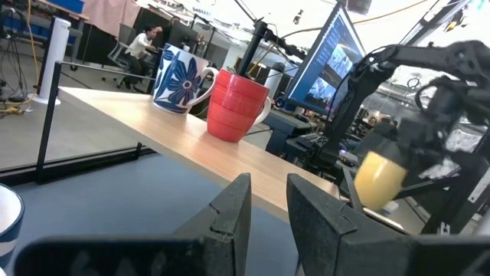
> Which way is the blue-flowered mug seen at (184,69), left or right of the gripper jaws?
Left, as far as I can tell.
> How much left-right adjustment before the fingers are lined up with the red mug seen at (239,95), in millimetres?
My estimate is 23mm left.
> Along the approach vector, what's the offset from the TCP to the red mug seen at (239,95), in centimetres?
It's 28.6cm.
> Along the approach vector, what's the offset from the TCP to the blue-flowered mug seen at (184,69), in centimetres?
Approx. 33.7cm.
